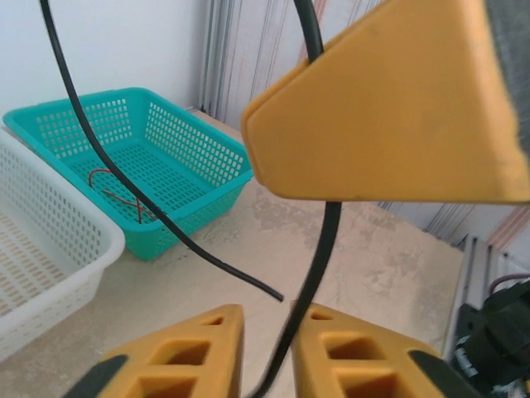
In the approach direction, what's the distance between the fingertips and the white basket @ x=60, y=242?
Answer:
28.7 centimeters.
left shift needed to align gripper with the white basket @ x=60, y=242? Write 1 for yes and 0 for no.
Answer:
1
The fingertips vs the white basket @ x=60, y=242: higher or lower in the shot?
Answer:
Lower.
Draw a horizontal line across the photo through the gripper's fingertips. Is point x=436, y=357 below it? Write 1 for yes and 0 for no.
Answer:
1.
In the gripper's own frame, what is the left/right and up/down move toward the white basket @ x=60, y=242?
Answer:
Left by 27.3 centimeters, down by 17.1 centimeters.
